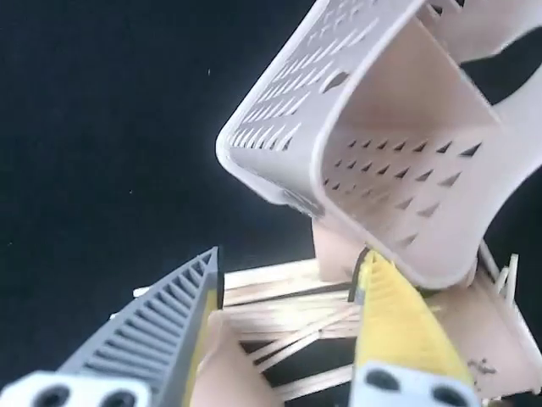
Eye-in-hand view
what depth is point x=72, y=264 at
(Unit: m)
0.283

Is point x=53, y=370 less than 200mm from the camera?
No

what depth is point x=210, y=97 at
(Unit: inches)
11.3

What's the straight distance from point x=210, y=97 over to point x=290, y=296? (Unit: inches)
6.3

